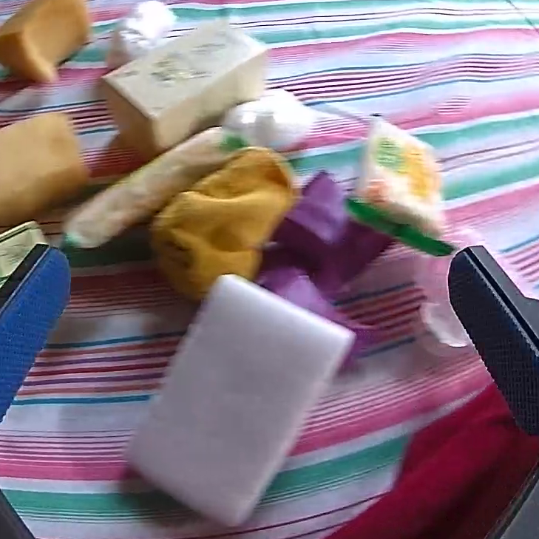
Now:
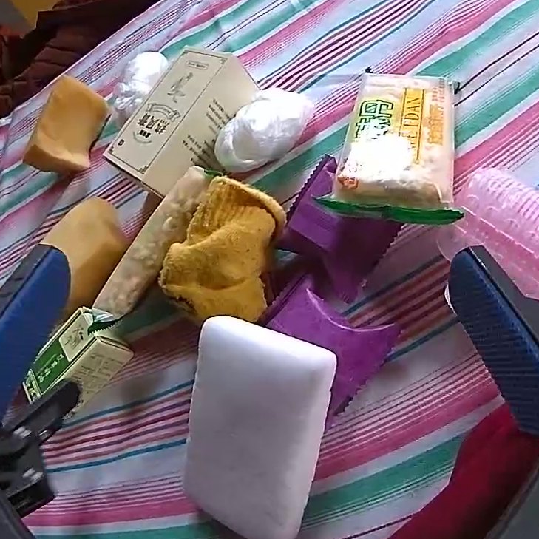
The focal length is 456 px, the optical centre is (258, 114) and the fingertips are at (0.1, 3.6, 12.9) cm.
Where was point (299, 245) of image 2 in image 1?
[289, 235]
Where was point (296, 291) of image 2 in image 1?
[284, 275]
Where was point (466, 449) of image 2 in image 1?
[419, 445]
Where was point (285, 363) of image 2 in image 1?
[310, 332]
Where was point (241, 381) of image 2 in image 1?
[256, 343]
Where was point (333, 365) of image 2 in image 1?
[348, 344]
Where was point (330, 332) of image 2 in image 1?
[327, 317]
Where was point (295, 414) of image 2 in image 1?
[308, 384]
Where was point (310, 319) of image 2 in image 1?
[305, 302]
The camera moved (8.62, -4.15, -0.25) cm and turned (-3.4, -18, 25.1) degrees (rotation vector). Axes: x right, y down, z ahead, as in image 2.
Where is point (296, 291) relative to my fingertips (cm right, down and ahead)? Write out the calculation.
Match in image 1: (284, 275)
Lens distortion: small
Without the rotation = (284, 275) rotated by (3.4, 18, -25.1) degrees = (496, 199)
Disparity in x = 496 - 296 = 200 px
Pixels from centre = 496 - 258 = 238 px
Depth = (focal length * move right - pixels from centre * move ahead) / disparity = (456 * 8.62 - 238 * (-0.25)) / 200 = (3930.72 - (-59.5)) / 200 = 3990.22 / 200 = 20.0 cm
Right of the camera ~ 1.7 cm
Down from the camera ~ 8.2 cm
From the fingertips = (right, down, depth) - fingertips = (1.7, 8.2, 20.0) - (0.1, 3.6, 12.9) = (1.6, 4.6, 7.1) cm
Is that point where the fingertips would close? no
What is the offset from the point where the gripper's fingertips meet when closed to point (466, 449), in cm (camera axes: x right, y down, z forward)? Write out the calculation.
Match in image 1: (419, 445)
Lens distortion: too large to triangulate
Estimated depth ~ 12.2 cm
Right of the camera ~ 7.8 cm
Down from the camera ~ 12.5 cm
From the fingertips = (right, down, depth) - fingertips = (7.8, 12.5, 12.2) - (0.1, 3.6, 12.9) = (7.7, 8.9, -0.7) cm
Is that point where the fingertips would close? no
